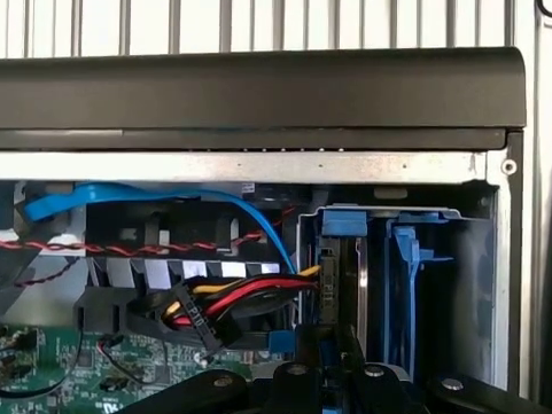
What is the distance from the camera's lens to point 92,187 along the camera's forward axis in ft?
0.570

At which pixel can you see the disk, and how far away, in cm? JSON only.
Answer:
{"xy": [340, 313], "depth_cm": 17.2}

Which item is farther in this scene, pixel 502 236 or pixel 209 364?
pixel 209 364

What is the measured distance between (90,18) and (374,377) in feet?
1.179

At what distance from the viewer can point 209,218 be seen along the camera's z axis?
8.88 inches

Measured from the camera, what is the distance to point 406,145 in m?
0.150

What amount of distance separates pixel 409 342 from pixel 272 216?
8.4cm

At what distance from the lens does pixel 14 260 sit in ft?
0.640

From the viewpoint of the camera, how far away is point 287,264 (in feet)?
0.716

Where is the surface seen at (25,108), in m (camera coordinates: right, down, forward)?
(-0.093, -0.037, 0.170)

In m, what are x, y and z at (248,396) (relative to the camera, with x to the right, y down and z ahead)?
(-0.006, 0.042, 0.098)

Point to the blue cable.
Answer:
(257, 221)

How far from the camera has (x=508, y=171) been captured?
14.5 cm

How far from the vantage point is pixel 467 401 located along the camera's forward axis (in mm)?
91

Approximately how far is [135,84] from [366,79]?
0.267 ft

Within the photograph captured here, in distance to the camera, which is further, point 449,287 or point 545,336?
point 545,336

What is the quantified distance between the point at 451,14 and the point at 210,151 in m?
0.248

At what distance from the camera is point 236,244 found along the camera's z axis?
22.5 centimetres

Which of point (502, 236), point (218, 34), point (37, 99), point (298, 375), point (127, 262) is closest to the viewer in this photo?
point (298, 375)
